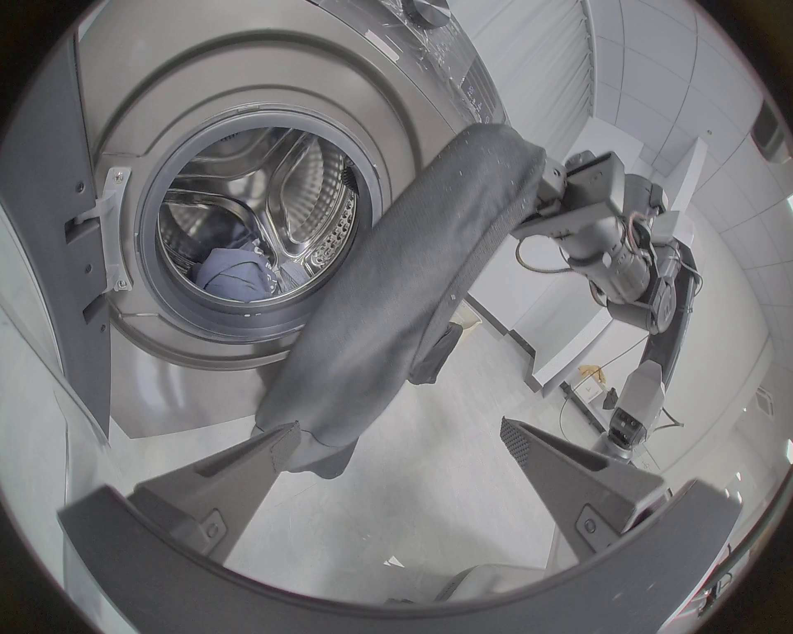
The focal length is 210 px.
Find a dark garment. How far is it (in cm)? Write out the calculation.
Position in the image: (425, 373)
Edges: (416, 384), (462, 327)
Size in the image = √((462 − 416)² + (384 − 327)²) = 73 px
True size ≈ 26.2 cm
Distance = focal length × true size / size in the image = 210 × 26.2 / 73 = 75.4 cm
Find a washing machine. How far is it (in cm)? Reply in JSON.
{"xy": [243, 142], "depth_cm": 28.8}
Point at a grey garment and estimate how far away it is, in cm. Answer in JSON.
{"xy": [240, 274], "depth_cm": 32.7}
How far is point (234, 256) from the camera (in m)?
0.319
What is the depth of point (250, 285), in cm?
34.2
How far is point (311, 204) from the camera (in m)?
0.503
